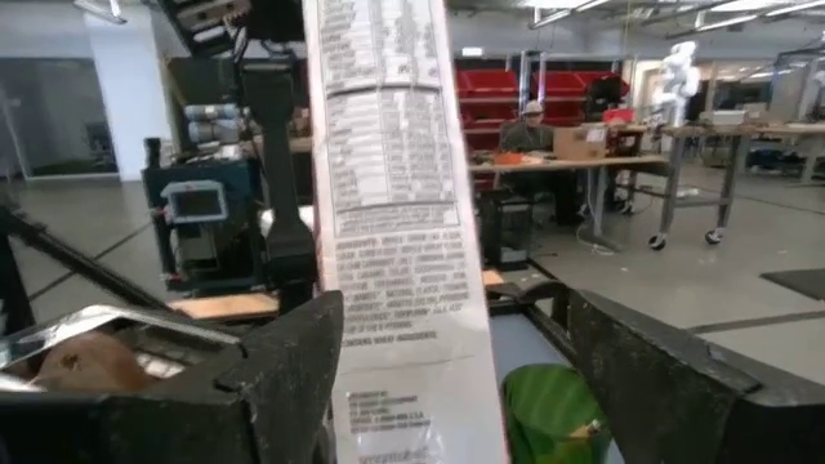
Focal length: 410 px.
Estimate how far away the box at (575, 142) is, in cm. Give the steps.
Real size ~ 38.3 cm
Endpoints: (553, 142), (606, 142)
Size in pixels = 606 - 553 = 53 px
Distance from the camera = focal length * real size / size in pixels = 410 * 38.3 / 53 = 296.3 cm
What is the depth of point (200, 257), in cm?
253.8
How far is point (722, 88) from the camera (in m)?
4.460
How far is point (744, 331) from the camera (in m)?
2.067
